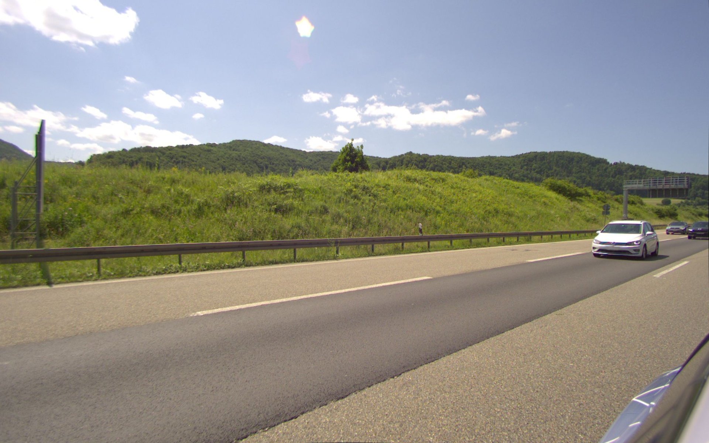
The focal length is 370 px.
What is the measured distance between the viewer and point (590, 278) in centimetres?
933

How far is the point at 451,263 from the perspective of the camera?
12.4m

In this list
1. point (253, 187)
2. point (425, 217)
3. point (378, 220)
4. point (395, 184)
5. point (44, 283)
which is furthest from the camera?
point (395, 184)

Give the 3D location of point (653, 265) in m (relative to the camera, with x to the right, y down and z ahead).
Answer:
(10.01, 1.53, 12.06)

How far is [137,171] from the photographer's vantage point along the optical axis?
16.4 meters

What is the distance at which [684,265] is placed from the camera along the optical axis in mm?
12192

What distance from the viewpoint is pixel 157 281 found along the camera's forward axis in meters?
8.78

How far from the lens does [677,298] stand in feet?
22.8

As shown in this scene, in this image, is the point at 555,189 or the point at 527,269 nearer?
the point at 527,269

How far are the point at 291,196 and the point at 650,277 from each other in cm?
1476

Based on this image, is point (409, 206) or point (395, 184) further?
point (395, 184)

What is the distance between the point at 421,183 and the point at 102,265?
25.0m

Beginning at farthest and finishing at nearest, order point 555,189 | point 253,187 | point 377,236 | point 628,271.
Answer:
point 555,189
point 377,236
point 253,187
point 628,271

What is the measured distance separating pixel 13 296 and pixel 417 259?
11.3 metres

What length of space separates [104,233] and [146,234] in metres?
1.30

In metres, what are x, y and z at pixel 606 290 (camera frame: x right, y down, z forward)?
(5.44, 1.49, 7.77)

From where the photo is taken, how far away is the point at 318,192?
21662 millimetres

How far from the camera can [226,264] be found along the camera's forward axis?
11386 mm

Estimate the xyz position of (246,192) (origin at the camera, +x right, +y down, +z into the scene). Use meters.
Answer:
(-5.00, -1.18, 17.76)

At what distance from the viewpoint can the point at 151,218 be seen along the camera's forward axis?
45.8 feet

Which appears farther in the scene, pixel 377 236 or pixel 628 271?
pixel 377 236

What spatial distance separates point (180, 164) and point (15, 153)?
21.1 feet

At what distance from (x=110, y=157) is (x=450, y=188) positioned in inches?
990
